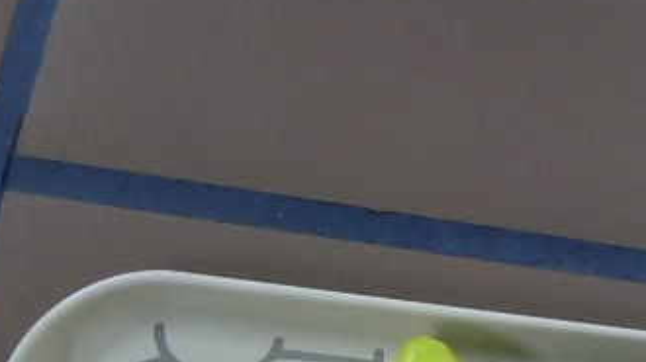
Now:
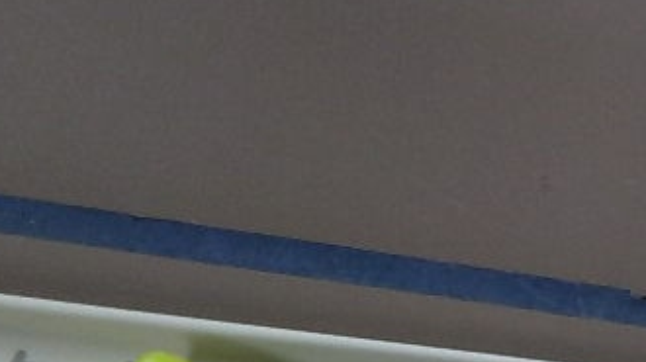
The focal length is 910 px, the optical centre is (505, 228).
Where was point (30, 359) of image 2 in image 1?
[287, 345]
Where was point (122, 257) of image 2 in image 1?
[363, 249]
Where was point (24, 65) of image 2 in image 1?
[263, 67]
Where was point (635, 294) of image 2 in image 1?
out of view
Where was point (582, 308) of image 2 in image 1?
out of view
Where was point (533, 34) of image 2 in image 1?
out of view
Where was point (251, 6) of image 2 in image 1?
[468, 8]
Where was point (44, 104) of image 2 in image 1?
[283, 104]
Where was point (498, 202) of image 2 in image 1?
out of view
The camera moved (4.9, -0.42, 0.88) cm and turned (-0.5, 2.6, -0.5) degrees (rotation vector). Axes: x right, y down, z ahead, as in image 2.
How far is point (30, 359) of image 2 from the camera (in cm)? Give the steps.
In image 1: (287, 345)
Lens distortion: small
Without the rotation = (287, 345) rotated by (0.5, -2.6, 0.5) degrees = (242, 336)
Disparity in x = 242 − 30 = 212 px
Pixels from centre = 242 − 505 = -263 px
Depth = (focal length × move right − pixels from centre × move ahead) / disparity = (910 × 4.9 − (-263) × 0.88) / 212 = (4459 − (-231.44)) / 212 = 4690.44 / 212 = 22.1 cm
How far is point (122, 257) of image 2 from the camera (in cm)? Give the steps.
In image 1: (363, 249)
Lens distortion: small
Without the rotation = (363, 249) rotated by (0.5, -2.6, 0.5) degrees = (320, 240)
Disparity in x = 320 − 122 = 198 px
Pixels from centre = 320 − 505 = -185 px
Depth = (focal length × move right − pixels from centre × move ahead) / disparity = (910 × 4.9 − (-185) × 0.88) / 198 = (4459 − (-162.8)) / 198 = 4621.8 / 198 = 23.3 cm
